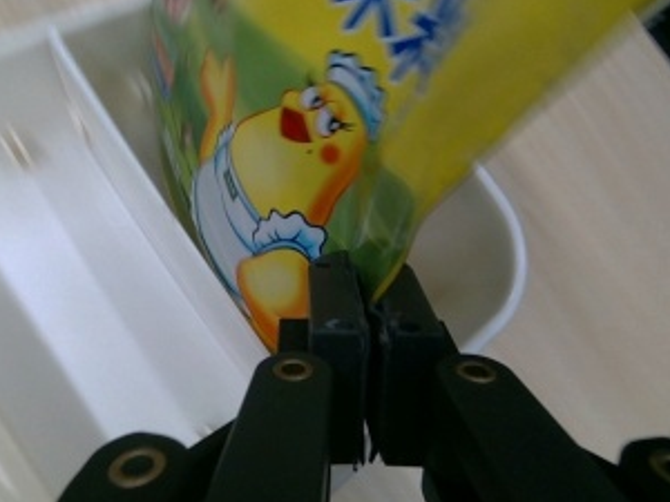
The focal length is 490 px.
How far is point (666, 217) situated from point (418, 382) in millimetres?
278

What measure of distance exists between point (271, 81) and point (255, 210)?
0.034m

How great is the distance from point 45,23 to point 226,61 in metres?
0.129

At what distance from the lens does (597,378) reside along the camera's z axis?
243 millimetres

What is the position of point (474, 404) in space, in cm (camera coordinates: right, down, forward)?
(1.8, 2.0, 6.4)

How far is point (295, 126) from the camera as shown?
11.4cm

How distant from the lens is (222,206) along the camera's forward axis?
138 mm

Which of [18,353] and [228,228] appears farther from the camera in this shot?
[18,353]

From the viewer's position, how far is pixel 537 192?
0.857ft

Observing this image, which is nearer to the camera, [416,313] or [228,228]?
[416,313]

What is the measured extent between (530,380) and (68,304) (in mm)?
201

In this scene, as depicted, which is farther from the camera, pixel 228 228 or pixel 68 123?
pixel 68 123

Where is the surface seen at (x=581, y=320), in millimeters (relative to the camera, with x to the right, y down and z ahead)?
(123, 35, 249)

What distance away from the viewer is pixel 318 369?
0.071 metres

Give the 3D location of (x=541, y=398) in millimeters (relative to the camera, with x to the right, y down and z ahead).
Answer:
(95, 68, 229)

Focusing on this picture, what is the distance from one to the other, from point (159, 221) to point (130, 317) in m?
0.038

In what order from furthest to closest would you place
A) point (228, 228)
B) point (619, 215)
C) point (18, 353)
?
1. point (619, 215)
2. point (18, 353)
3. point (228, 228)

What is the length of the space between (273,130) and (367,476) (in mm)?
143

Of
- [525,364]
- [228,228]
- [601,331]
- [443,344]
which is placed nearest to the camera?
[443,344]

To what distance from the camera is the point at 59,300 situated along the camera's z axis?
16.9 cm

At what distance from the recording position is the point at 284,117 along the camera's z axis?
11.5 cm

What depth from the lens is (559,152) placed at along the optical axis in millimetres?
274

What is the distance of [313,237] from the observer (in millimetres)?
104
